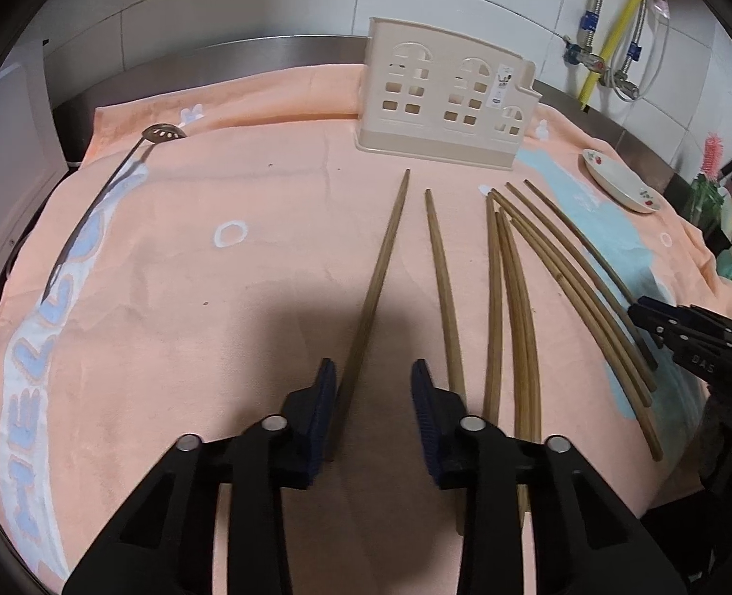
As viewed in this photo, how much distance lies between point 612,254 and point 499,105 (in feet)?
0.657

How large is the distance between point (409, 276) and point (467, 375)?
68mm

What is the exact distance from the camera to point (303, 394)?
0.095 metres

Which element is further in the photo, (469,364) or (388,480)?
(469,364)

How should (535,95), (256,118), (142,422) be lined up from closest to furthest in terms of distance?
(142,422)
(535,95)
(256,118)

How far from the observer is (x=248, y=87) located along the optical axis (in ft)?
0.902

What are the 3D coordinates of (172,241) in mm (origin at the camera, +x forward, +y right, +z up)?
(169, -134, 38)

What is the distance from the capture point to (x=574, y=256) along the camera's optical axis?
21.6 cm

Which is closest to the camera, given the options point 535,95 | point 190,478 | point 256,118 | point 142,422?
point 190,478

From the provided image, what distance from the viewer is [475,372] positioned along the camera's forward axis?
142 mm

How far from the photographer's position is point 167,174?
21.0cm

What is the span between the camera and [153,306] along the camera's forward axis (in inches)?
5.46

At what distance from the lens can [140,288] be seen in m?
0.144

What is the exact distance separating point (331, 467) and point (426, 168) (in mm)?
263

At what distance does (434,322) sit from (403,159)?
18.9 cm

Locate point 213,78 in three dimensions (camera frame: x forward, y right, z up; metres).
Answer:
(0.256, -0.195, 0.274)

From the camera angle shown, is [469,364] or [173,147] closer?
[469,364]

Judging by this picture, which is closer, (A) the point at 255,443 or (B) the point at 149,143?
(A) the point at 255,443

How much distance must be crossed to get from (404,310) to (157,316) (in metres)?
0.141

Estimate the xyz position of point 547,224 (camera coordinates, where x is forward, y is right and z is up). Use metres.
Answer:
(0.237, 0.174, 0.069)

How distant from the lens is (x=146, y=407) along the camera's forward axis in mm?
106

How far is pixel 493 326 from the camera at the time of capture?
0.159m

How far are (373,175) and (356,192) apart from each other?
3.5 cm
